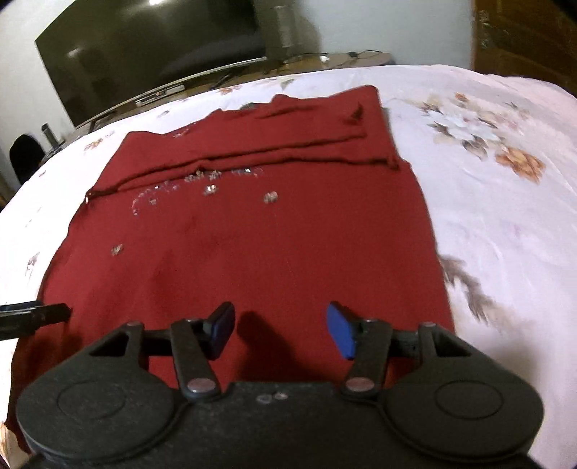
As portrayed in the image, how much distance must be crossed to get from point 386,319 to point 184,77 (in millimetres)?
1176

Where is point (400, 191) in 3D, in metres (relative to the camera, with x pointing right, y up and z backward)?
(0.103, 0.045, -0.213)

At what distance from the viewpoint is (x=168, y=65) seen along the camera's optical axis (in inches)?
34.48

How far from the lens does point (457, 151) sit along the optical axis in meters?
0.248

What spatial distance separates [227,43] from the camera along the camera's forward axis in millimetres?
804

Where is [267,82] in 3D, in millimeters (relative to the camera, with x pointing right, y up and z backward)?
(-30, 350, -509)

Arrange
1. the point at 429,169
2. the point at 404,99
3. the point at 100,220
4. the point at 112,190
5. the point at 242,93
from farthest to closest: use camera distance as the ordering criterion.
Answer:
1. the point at 242,93
2. the point at 404,99
3. the point at 112,190
4. the point at 100,220
5. the point at 429,169

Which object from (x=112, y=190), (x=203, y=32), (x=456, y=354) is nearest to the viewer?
(x=456, y=354)

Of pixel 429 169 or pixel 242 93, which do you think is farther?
pixel 242 93

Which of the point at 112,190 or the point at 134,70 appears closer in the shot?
the point at 112,190

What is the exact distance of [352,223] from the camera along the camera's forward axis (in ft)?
0.660

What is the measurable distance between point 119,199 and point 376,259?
31.3 cm

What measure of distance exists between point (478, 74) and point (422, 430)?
2.438ft

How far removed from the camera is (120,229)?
0.254m

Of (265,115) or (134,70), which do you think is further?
(134,70)

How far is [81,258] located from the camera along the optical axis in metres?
0.238

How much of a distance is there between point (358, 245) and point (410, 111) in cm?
27.5

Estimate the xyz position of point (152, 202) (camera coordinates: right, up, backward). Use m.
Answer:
(-0.145, 0.046, -0.273)

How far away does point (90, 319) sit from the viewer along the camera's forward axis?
0.597 feet

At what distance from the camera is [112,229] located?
0.852 ft

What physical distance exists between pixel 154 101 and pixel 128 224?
1077 millimetres

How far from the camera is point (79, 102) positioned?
973 millimetres

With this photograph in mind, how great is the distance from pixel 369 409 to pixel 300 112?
33.2 centimetres
